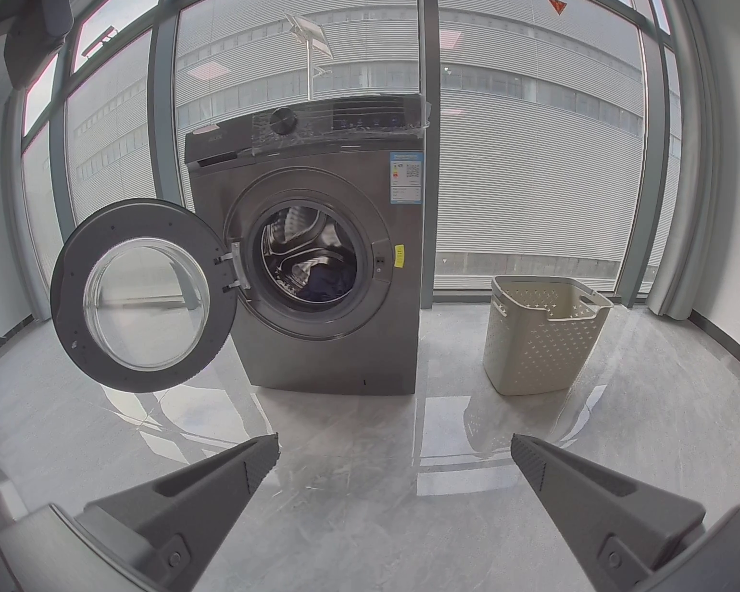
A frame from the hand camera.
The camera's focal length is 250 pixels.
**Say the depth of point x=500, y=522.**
I'd estimate 38.5 centimetres.

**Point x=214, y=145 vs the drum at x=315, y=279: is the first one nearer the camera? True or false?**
true

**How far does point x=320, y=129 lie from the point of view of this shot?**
46.4 centimetres from the camera.

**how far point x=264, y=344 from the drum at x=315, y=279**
I'd say 25.7 centimetres.

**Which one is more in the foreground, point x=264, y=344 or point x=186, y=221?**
Point x=186, y=221, I think.

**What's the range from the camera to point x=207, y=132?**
Depth: 48.4 centimetres.

